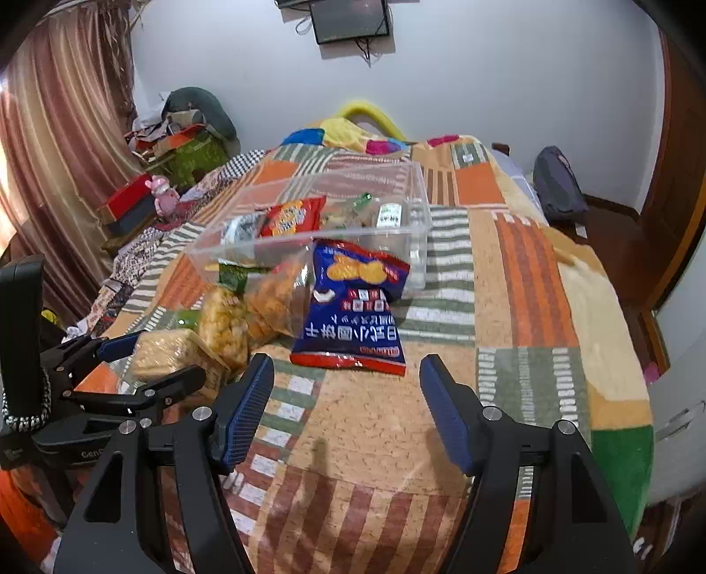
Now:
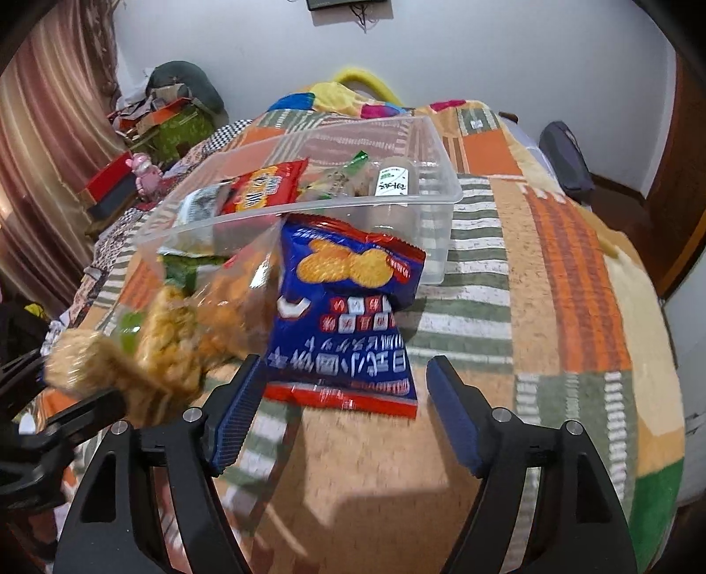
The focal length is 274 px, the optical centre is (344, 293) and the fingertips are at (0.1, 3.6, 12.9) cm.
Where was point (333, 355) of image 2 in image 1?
[349, 326]
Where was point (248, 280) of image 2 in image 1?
[292, 281]
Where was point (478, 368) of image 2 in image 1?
[449, 343]
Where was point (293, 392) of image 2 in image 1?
[319, 358]
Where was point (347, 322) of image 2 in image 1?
[358, 304]
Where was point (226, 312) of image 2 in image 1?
[273, 304]
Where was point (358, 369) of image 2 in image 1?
[365, 336]
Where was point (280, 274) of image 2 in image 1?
[313, 276]
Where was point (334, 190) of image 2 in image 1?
[347, 222]
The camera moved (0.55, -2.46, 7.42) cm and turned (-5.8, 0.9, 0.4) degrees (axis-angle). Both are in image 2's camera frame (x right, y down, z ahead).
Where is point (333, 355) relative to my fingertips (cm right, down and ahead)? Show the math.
Match in image 1: (349, 326)
Lens distortion: small
Without the rotation = (349, 326) rotated by (5.8, -0.9, -0.4) degrees = (345, 298)
Shift in y = 298 − 355 = -57 px
Pixels from centre = 298 − 293 = 5 px
Depth = (focal length × move down − pixels from centre × move ahead) / shift = (274 × (-2.46) − 5 × 7.42) / (-57) = (-674.04 − 37.1) / (-57) = -711.14 / (-57) = 12.5 cm
Right of the camera = (x − centre x) × depth / focal length = (333 − 344) × 12.5 / 274 = -0.5 cm
Down from the camera = (y − centre y) × depth / focal length = (355 − 293) × 12.5 / 274 = 2.8 cm
From the fingertips = (right, down, depth) − fingertips = (-0.5, 2.8, 12.5) − (0.1, 3.6, 12.9) = (-0.6, -0.8, -0.4) cm
If I closed now, would that point be between the fingertips? yes
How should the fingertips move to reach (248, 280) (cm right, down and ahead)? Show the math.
Match in image 1: (292, 281)
Lens distortion: small
Without the rotation = (292, 281) rotated by (5.8, -0.9, -0.4) degrees = (287, 253)
Shift in x = 287 − 248 = 39 px
Pixels from centre = 287 − 344 = -57 px
Depth = (focal length × move right − pixels from centre × move ahead) / shift = (274 × 0.55 − (-57) × 7.42) / 39 = (150.7 − (-422.94)) / 39 = 573.64 / 39 = 14.7 cm
Right of the camera ≈ -5.4 cm
Down from the camera ≈ -0.7 cm
From the fingertips = (right, down, depth) − fingertips = (-5.4, -0.7, 14.7) − (0.1, 3.6, 12.9) = (-5.5, -4.3, 1.8) cm
If I closed now, would that point be between the fingertips? no
